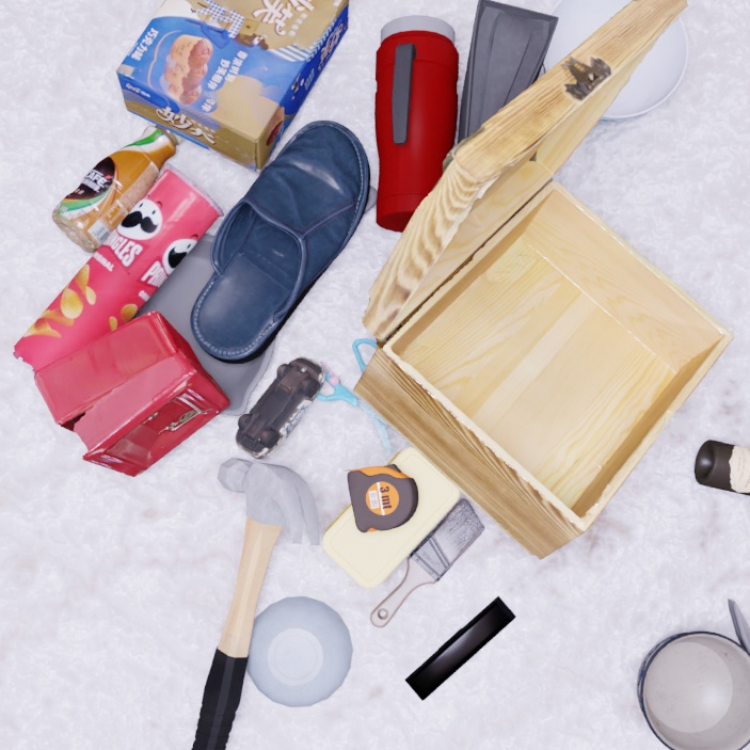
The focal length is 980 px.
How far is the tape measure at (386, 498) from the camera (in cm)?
85.5
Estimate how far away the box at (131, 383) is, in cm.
88.9
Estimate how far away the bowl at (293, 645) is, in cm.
94.0
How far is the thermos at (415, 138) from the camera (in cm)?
96.9
